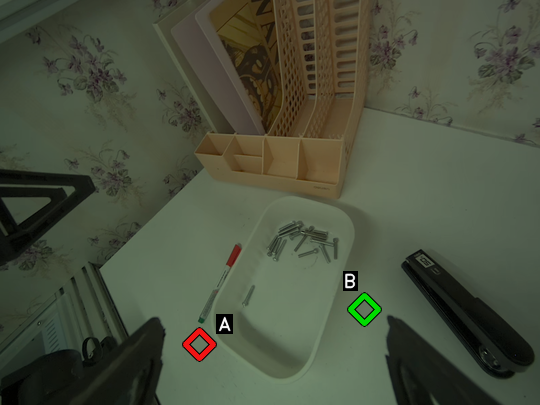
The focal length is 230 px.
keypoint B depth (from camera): 342mm
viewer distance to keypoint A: 379mm
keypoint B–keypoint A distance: 272mm
